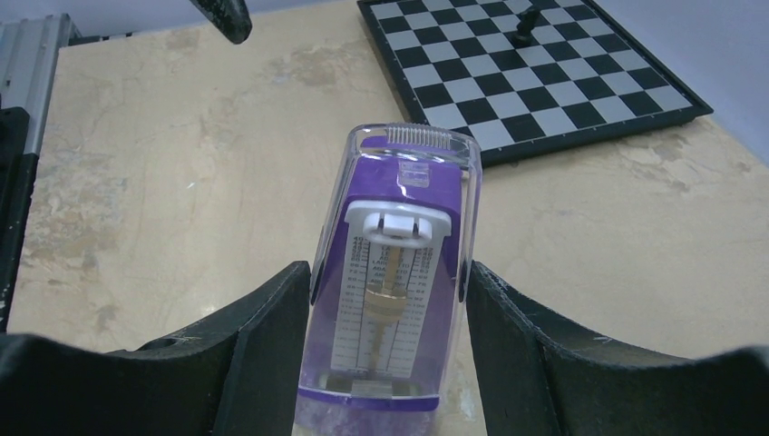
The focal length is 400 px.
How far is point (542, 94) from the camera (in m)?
0.427
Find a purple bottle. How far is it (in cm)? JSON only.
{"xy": [394, 254], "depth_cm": 11.3}
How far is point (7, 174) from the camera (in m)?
0.370
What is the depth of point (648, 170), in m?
0.397
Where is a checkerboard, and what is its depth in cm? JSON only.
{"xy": [572, 91], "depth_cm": 43.1}
